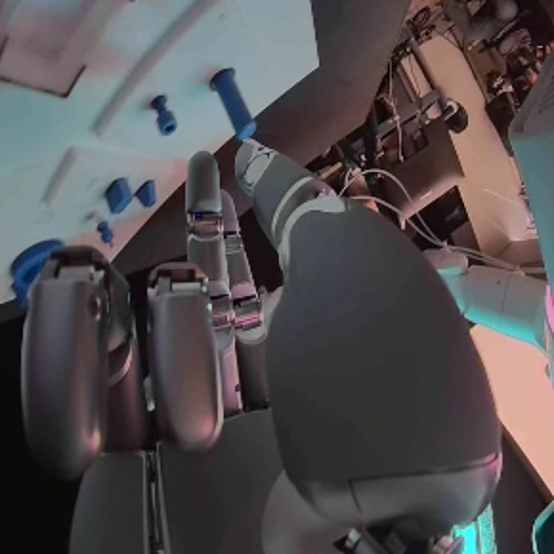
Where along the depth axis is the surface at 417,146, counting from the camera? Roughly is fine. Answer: About 1278 mm
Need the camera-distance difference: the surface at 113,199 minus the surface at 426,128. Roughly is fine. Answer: About -1044 mm
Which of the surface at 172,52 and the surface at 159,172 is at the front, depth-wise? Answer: The surface at 172,52
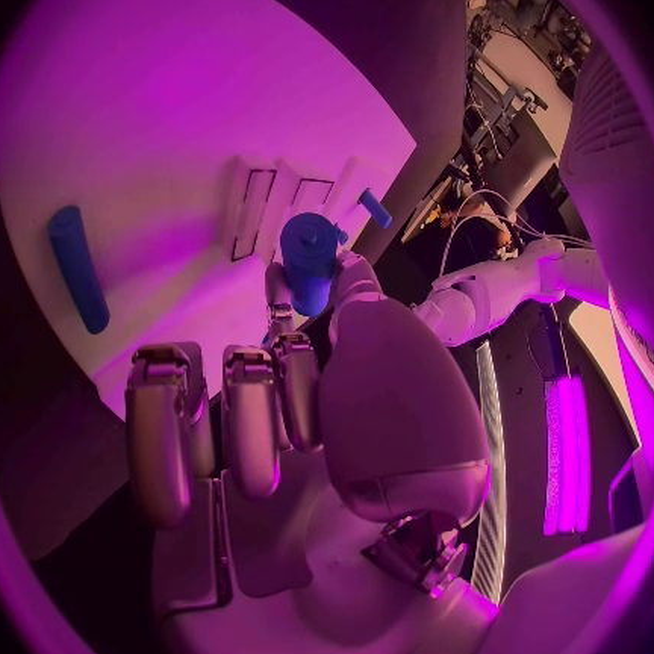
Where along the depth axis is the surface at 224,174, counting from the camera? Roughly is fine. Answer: About 87 mm
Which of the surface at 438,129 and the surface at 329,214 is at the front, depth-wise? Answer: The surface at 329,214
